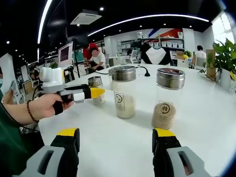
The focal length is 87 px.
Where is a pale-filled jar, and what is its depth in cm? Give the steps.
Position in the image: (123, 92)
Edge pixels: (113, 92), (134, 92)
Apparent size = 134 - 113 = 21 px
Physical size: about 4.4 cm
Depth = focal length * physical size / apparent size = 87 * 4.4 / 21 = 18.2 cm
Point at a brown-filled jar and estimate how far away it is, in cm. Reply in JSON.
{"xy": [168, 98], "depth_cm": 12.4}
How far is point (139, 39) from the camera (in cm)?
437.0
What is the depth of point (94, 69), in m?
2.269
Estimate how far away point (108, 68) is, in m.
0.932
